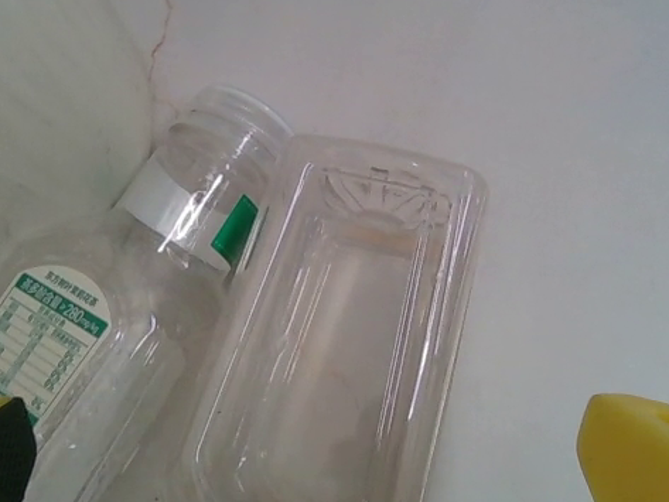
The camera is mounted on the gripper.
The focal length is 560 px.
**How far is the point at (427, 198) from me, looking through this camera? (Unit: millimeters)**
154

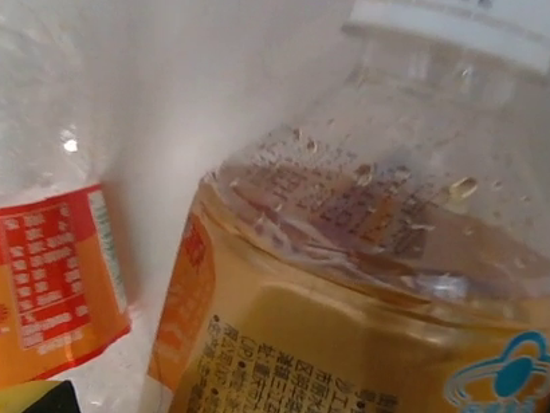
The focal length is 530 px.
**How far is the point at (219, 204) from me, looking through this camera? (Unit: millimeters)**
75

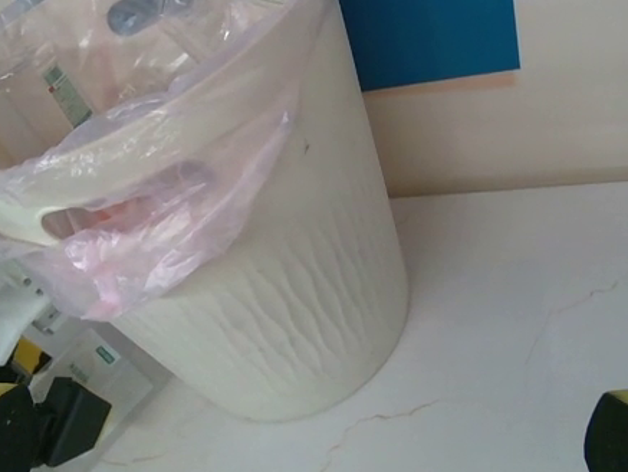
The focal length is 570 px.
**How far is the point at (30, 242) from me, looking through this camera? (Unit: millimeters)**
267

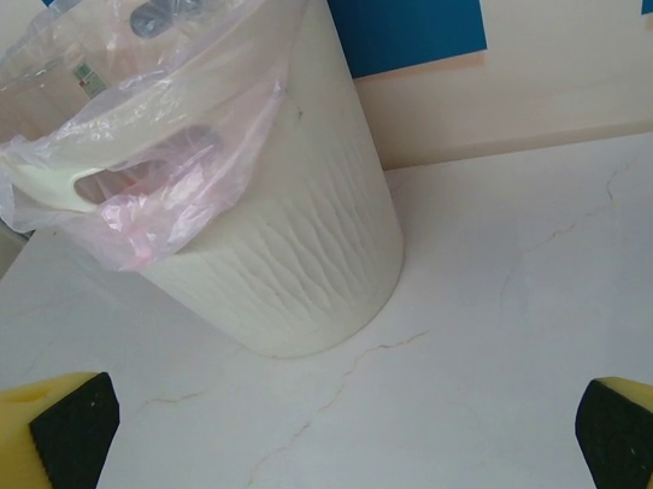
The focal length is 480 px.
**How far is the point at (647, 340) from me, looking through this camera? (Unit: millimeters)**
346

